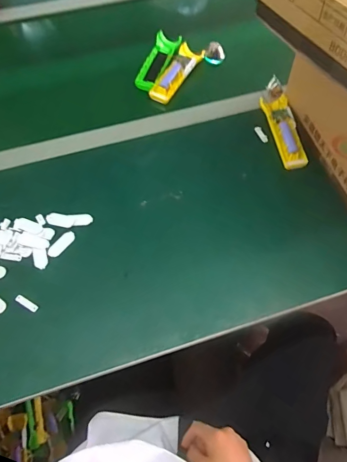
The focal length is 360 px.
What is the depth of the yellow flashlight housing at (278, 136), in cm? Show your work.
Endpoints: (262, 96), (288, 170)
Physical size: about 14.7 cm
Apparent size = sqrt((288 - 262)^2 + (170 - 96)^2) = 78 px
Distance = focal length * physical size / apparent size = 360 * 14.7 / 78 = 67.8 cm
